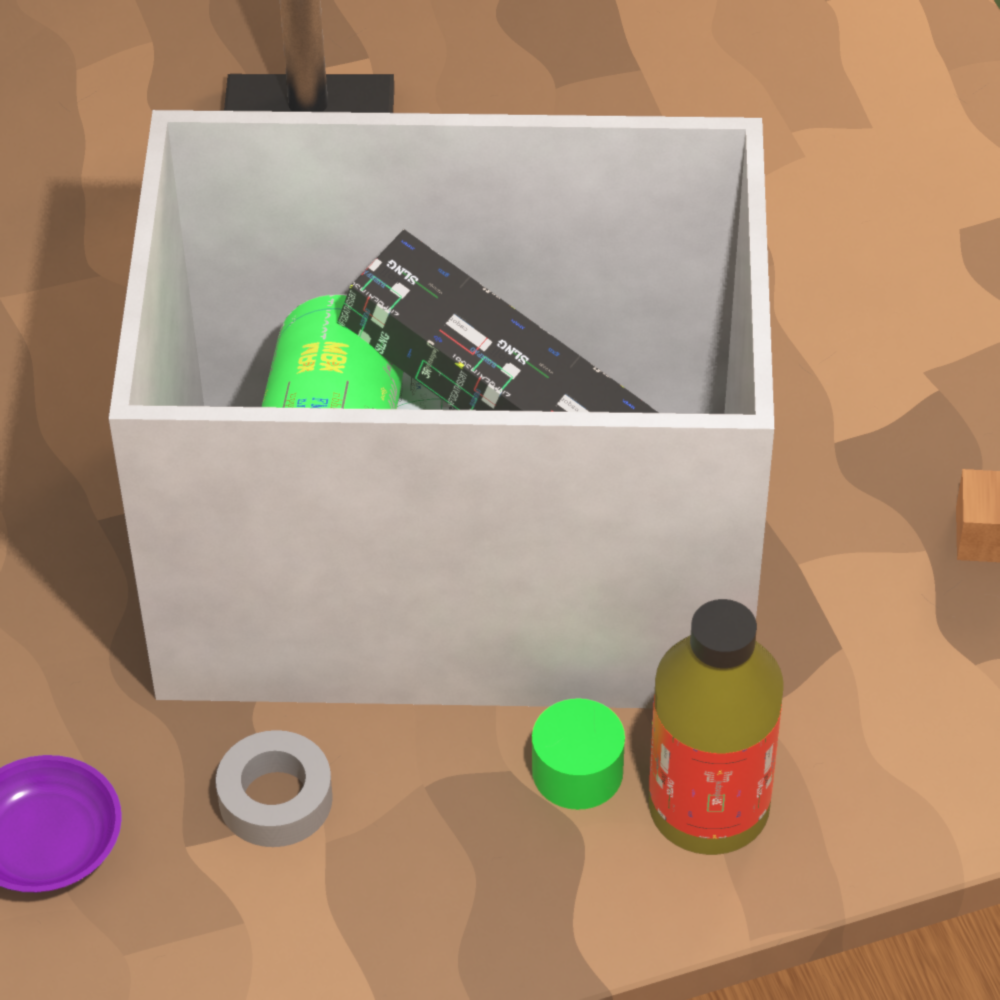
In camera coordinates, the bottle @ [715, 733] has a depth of 4.6 ft.
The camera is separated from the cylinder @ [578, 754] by 4.8 ft.
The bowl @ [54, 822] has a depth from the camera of 4.9 ft.
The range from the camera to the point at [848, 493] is 5.3 ft.
